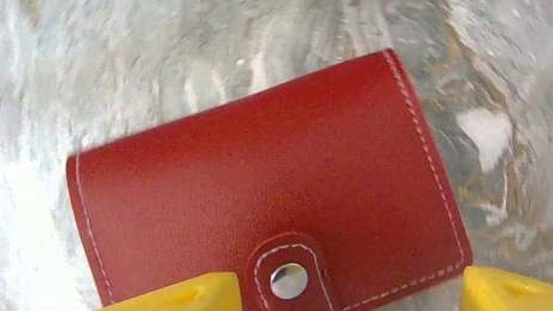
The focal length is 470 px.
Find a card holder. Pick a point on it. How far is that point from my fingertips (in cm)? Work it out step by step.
Where the fingertips would meet: at (351, 292), depth: about 9.3 cm
Card holder: at (272, 186), depth: about 13.6 cm
Forward = object depth - fingertip depth = 13.6 - 9.3 = 4.3 cm
Right of the fingertips: about -2.2 cm
Down from the fingertips: about -1.5 cm
Distance = sqrt(forward^2 + right^2 + down^2) = sqrt(4.3^2 + (-2.2)^2 + (-1.5)^2) = 5.1 cm
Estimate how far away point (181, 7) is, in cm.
16.9
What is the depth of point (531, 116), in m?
0.167
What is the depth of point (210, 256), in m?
0.132
